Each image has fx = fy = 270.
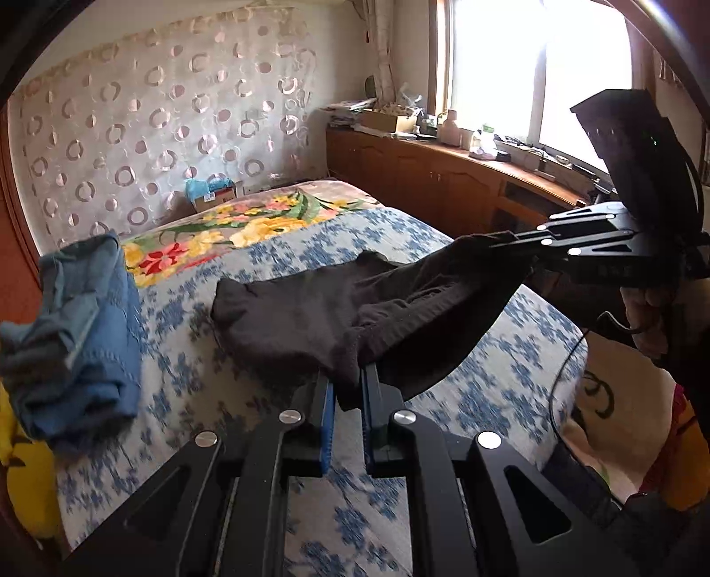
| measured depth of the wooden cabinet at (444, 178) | 133.6 centimeters |
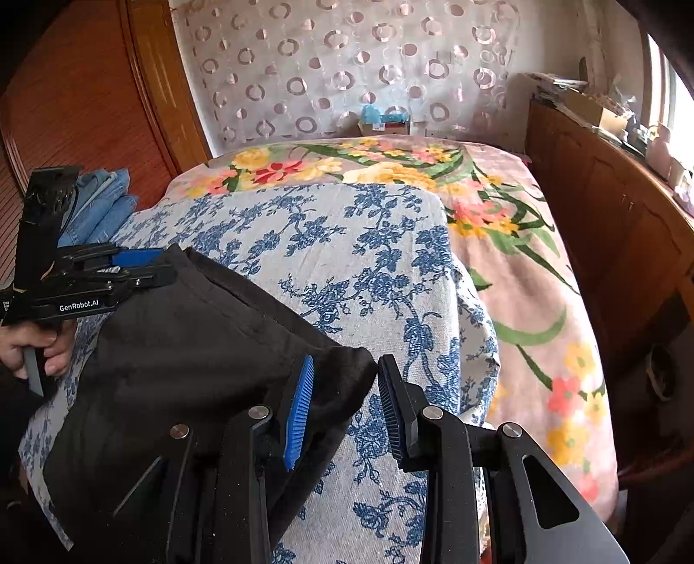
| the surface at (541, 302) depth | 44.2 centimeters |
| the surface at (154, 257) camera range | 21.0 centimeters |
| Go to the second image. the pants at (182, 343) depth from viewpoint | 16.5 centimeters |
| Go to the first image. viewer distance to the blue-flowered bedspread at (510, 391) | 23.2 centimeters |
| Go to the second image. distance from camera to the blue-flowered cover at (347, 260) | 21.5 centimeters |
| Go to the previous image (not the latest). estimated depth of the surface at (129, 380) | 19.7 centimeters |
